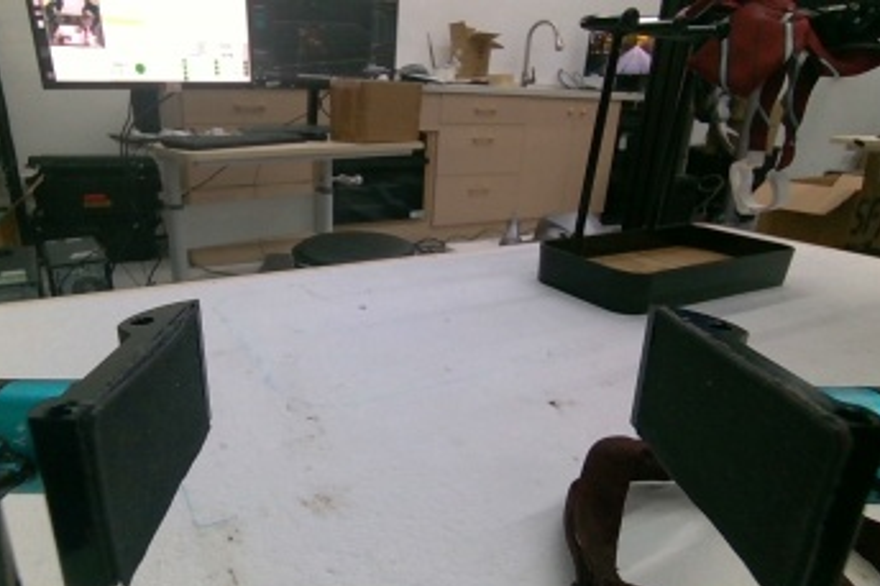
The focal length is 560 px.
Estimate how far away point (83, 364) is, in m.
0.29
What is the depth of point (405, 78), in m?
2.83
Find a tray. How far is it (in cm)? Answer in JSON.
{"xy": [699, 272], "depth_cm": 39.2}
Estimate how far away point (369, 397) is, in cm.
26.9
